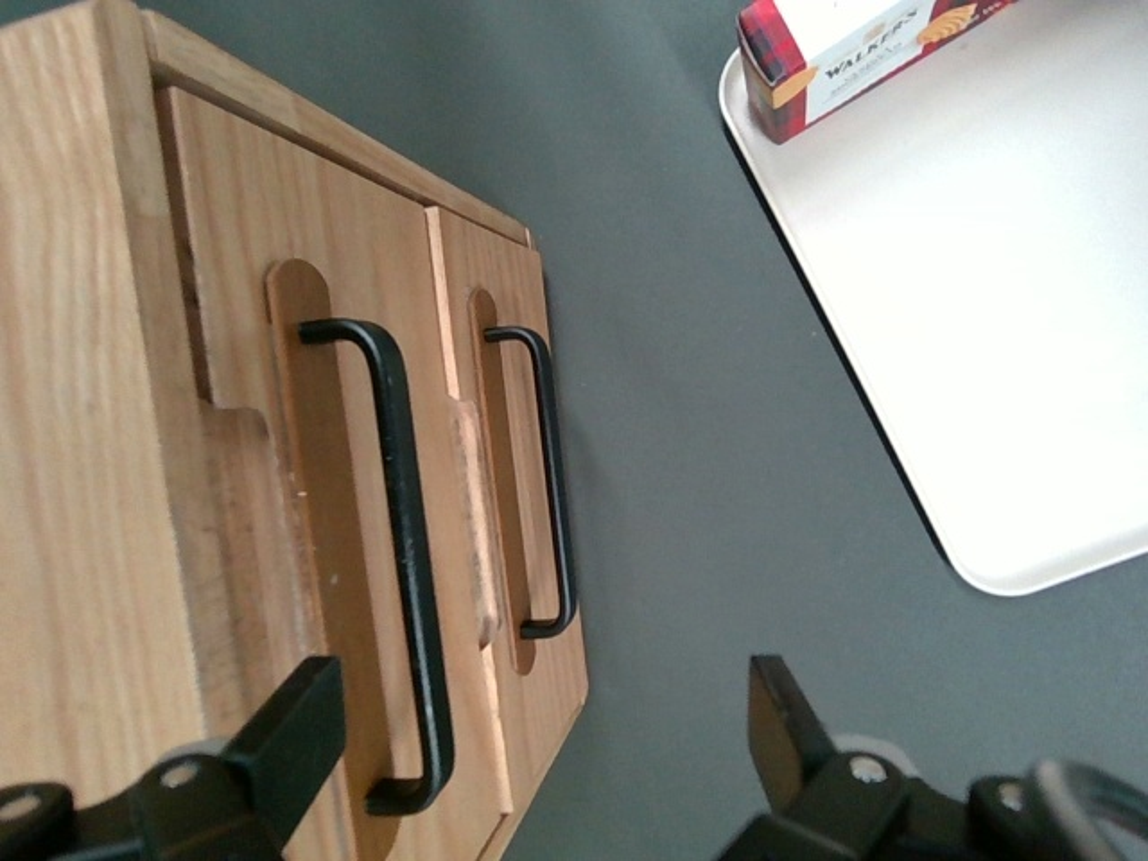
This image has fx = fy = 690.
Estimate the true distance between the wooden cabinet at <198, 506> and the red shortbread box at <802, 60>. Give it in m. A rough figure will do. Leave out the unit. 0.33
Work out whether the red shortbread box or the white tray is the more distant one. white tray
